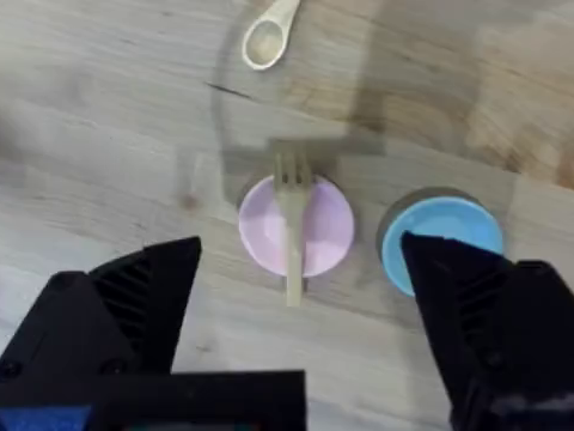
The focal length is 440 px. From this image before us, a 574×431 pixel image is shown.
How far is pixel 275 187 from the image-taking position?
285mm

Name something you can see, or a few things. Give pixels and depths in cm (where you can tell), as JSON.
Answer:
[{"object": "pink plate", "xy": [325, 225], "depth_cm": 29.8}, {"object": "blue plate", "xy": [443, 234]}]

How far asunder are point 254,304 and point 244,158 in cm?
11.7

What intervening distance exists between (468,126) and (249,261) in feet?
0.58

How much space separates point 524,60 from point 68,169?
1.004 feet

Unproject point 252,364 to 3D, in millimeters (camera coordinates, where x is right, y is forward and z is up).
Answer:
(-28, 365, -124)

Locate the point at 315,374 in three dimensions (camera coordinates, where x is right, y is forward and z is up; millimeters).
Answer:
(23, 361, -130)

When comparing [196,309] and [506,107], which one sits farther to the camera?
[196,309]

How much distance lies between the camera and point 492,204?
28.6 centimetres

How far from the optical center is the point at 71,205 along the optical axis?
32.6cm

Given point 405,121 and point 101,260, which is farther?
point 101,260

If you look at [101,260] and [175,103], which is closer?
[175,103]

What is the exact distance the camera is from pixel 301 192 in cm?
28.1

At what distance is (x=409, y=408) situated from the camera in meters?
0.36

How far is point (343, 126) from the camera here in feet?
0.91

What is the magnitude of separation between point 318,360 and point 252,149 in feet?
0.59

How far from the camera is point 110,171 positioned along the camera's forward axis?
0.31 m

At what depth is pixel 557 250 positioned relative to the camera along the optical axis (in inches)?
11.55
